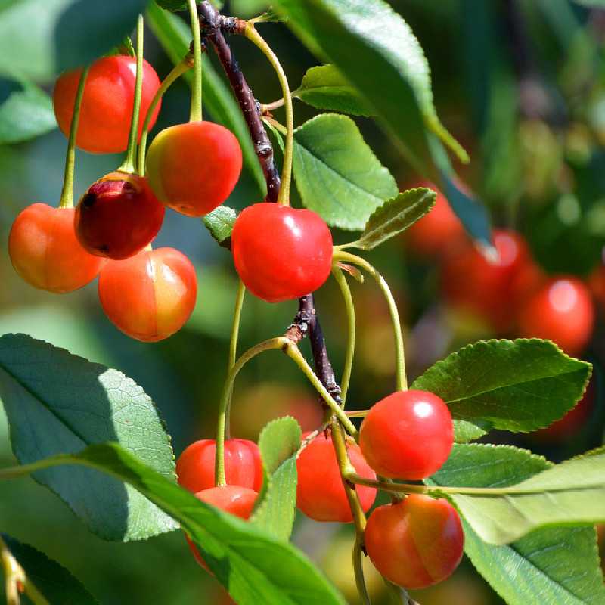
the cherry @ (105, 103) width, estimated (centimetres): 2.1
the cherry stem @ (288, 108) depth from viewpoint (centimetres): 29.7
the cherry stem @ (288, 108) longest visible dimension (centimetres): 3.4
the cluster of cherries @ (321, 492) camera range (centimetres): 29.7
the cluster of cherries @ (321, 492) length (centimetres): 5.0
